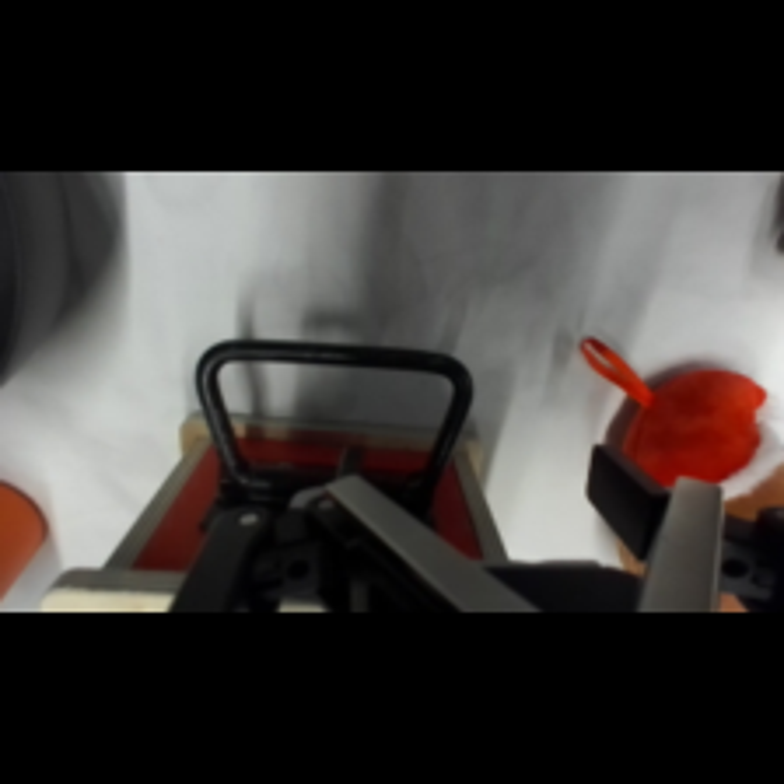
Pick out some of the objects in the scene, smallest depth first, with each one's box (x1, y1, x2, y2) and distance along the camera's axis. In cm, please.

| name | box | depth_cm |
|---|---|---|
| black round object | [0, 172, 70, 382] | 12.6 |
| black metal handle | [196, 340, 472, 514] | 15.4 |
| orange round object | [581, 340, 766, 486] | 19.1 |
| orange round object | [0, 483, 46, 598] | 22.5 |

